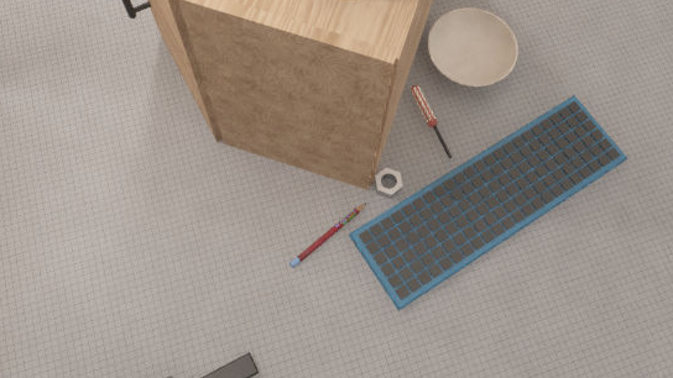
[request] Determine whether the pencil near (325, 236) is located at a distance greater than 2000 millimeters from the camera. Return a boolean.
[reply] false
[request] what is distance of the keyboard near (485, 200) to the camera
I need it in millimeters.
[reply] 1019
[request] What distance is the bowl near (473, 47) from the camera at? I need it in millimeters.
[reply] 1122
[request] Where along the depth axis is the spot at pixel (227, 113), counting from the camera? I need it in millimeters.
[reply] 937
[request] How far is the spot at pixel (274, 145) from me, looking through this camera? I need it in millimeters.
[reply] 992
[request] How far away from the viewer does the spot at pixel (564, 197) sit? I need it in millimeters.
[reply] 1027
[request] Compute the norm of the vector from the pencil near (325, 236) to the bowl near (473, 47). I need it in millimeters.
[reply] 408
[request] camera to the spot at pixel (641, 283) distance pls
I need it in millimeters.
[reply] 1000
